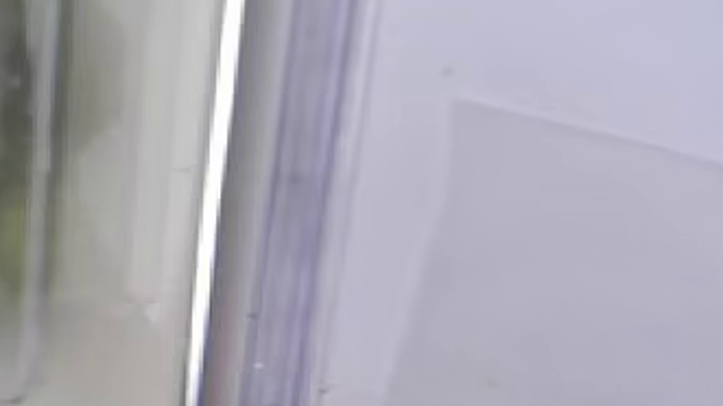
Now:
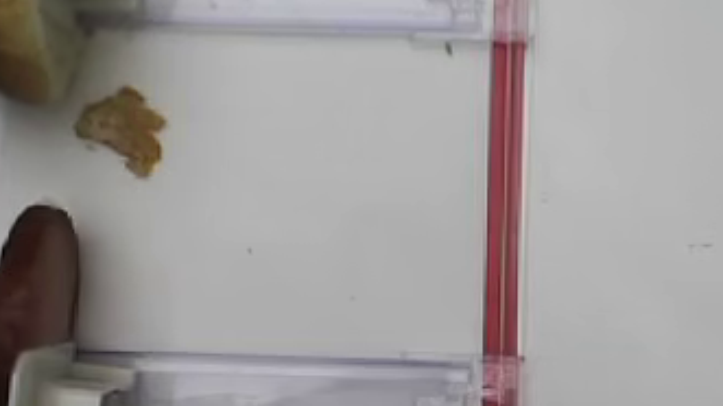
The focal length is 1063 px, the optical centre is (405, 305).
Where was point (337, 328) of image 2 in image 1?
out of view
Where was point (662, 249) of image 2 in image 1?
out of view
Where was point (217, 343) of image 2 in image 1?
out of view
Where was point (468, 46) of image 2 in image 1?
out of view
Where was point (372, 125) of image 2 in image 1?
out of view
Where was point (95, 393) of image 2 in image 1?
out of view
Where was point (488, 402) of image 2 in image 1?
out of view
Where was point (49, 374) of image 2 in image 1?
out of view
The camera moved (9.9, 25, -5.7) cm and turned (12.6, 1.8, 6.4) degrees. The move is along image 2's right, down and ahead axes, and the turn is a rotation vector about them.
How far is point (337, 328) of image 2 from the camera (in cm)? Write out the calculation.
Same point in image 1: out of view, so can't triangulate
Depth by eye ≈ 31.9 cm
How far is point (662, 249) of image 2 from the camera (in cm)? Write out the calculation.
Same point in image 1: out of view, so can't triangulate
Depth by eye ≈ 31.7 cm
